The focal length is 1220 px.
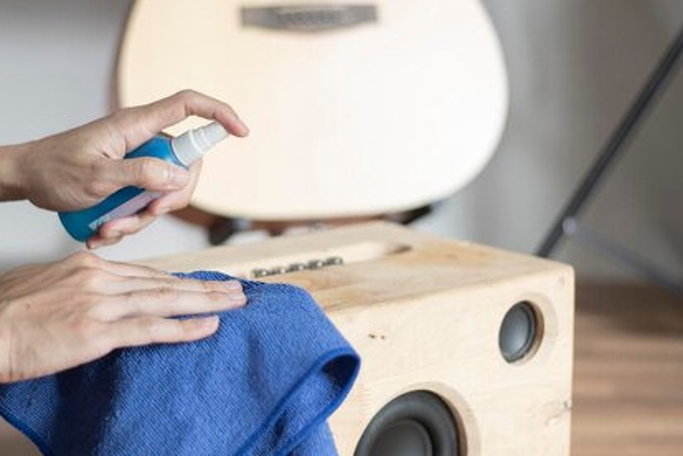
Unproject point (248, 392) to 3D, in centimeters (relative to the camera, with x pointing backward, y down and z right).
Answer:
(-84, 11, -6)

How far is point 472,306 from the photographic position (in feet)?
3.32

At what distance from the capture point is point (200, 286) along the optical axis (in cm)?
86

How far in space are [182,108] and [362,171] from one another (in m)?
0.63

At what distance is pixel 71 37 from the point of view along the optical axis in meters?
2.11

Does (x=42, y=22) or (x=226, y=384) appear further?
(x=42, y=22)

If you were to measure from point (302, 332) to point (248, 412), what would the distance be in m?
0.07

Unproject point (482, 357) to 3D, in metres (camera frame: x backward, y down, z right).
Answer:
(-1.03, 0.11, 0.12)

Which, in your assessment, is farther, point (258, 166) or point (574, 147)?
point (574, 147)

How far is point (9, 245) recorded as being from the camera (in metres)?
2.17

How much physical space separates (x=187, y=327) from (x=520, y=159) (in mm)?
1412

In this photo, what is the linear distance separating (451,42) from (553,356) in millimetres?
645

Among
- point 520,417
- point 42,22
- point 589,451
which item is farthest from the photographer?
point 42,22

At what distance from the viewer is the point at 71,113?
2.12m

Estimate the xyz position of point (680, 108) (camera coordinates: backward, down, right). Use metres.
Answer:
(-2.11, -0.20, 0.58)

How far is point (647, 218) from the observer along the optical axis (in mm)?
2153

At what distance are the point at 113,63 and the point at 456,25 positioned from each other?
46cm

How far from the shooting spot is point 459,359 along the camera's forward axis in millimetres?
1017

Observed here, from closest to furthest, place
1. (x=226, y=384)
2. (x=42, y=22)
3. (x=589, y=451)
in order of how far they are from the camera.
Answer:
(x=226, y=384)
(x=589, y=451)
(x=42, y=22)

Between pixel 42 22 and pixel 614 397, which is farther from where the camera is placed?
pixel 42 22

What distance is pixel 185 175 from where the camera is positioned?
915 mm

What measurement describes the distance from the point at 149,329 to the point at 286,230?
800mm

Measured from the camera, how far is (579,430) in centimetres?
147
